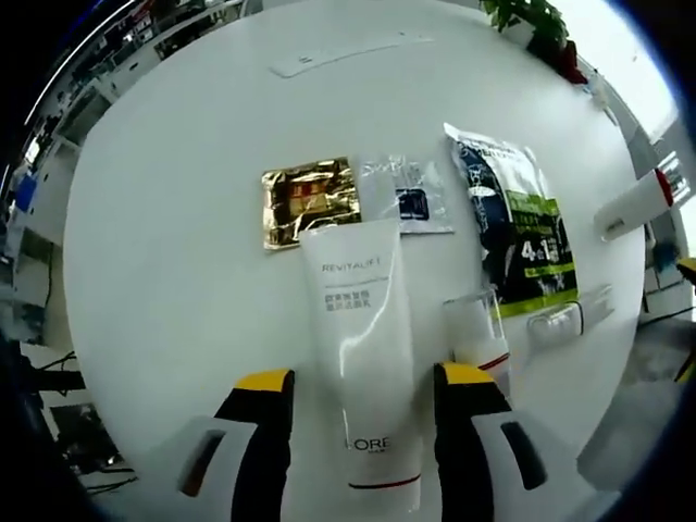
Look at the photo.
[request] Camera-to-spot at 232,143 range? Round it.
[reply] Approximately 0.17 m.
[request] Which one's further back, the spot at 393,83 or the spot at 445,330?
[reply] The spot at 393,83.
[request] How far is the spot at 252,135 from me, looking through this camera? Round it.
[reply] Approximately 0.17 m.
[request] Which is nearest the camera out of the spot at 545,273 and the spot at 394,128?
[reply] The spot at 545,273.
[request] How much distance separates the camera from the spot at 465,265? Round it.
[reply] Approximately 0.14 m.
